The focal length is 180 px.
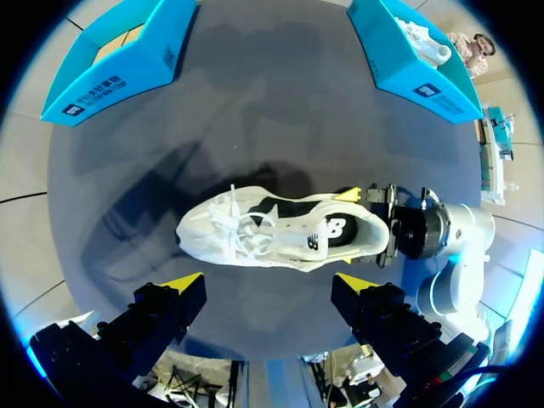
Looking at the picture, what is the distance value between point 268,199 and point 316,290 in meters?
0.207

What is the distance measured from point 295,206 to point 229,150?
13.7 centimetres

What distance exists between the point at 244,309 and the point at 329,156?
0.324 meters

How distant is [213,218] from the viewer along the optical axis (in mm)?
221

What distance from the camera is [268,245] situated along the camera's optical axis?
0.661ft

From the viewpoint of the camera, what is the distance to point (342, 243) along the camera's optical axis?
258mm

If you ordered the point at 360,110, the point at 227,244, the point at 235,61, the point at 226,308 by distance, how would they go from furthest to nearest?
the point at 226,308 → the point at 360,110 → the point at 235,61 → the point at 227,244

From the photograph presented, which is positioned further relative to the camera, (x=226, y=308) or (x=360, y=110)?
(x=226, y=308)

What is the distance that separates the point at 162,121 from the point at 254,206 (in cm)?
23.1

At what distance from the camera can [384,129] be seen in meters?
0.281

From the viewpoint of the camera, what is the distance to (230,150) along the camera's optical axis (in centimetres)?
27.0

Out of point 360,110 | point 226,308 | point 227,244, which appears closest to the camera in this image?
point 227,244

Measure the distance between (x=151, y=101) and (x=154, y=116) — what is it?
0.037m

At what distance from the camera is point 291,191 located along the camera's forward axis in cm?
28.6

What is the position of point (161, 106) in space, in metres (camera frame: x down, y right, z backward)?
(-0.187, -0.201, -0.246)

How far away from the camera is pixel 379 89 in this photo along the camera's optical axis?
268 mm

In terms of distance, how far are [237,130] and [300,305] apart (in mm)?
342

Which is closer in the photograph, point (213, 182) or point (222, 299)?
point (213, 182)

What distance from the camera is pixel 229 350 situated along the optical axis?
1.074 ft

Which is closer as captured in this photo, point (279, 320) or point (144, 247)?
point (144, 247)

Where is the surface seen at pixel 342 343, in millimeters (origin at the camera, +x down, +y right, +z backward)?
(363, 194, -350)

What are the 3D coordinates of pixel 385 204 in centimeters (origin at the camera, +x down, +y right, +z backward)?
(-0.6, 18.0, -24.1)

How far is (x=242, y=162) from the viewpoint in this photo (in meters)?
0.274
